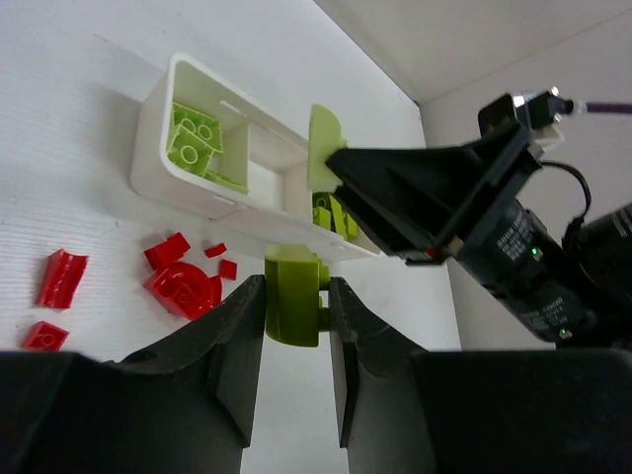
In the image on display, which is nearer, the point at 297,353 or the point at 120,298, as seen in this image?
the point at 120,298

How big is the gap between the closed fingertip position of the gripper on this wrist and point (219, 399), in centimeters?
8.1

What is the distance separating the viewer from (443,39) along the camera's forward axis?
0.736 metres

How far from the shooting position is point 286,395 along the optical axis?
0.362 metres

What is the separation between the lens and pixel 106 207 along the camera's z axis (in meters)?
0.268

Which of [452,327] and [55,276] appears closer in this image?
[55,276]

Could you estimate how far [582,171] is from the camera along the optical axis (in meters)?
0.709

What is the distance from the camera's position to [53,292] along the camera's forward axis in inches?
8.81

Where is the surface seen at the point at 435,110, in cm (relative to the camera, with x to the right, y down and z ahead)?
(28.1, -31.6, 91.9)

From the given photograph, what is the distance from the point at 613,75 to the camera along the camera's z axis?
0.701 meters

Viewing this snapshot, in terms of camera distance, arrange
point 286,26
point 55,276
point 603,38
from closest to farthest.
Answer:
point 55,276
point 286,26
point 603,38

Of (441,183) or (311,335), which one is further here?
(441,183)

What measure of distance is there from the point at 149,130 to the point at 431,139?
0.770 metres

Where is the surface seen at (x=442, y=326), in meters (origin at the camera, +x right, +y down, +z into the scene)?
(0.229, 0.154, 0.708)

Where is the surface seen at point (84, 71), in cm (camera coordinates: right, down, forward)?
(-17.0, -12.4, 27.7)

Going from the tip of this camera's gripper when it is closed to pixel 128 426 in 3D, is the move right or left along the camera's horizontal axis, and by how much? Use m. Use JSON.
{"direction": "left", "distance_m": 0.016}

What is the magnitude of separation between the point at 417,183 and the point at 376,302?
1.054ft

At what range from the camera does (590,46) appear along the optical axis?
731 mm

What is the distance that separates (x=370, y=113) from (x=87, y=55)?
1.554 ft

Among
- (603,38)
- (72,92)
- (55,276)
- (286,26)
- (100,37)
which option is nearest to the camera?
(55,276)

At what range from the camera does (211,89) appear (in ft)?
0.989

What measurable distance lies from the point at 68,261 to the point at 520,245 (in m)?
0.281

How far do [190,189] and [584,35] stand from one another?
85.1 centimetres

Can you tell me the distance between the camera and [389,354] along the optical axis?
7.6 centimetres

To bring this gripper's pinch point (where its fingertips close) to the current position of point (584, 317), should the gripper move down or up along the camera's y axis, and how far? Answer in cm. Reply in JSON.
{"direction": "down", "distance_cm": 3.4}

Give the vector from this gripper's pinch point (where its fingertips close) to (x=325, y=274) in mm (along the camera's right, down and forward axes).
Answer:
(9, -4, -3)

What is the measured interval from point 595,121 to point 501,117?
0.569 meters
